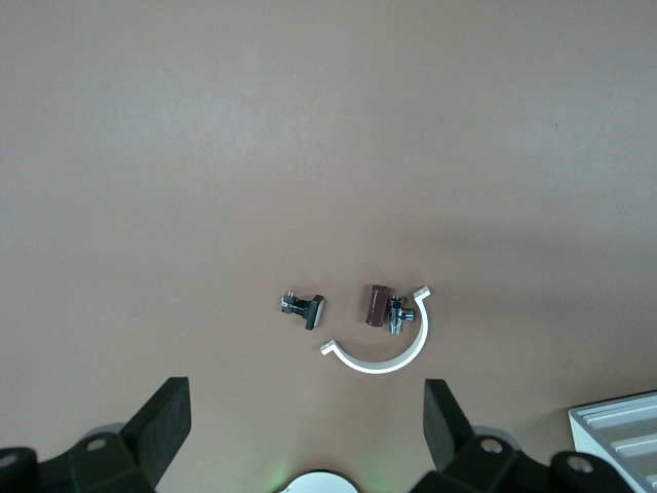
pixel [602, 233] z distance from camera ... 609mm
pixel [211, 15] range from camera ... 571mm
pixel [180, 401] z-depth ... 142mm
pixel [225, 295] observed depth ... 654mm
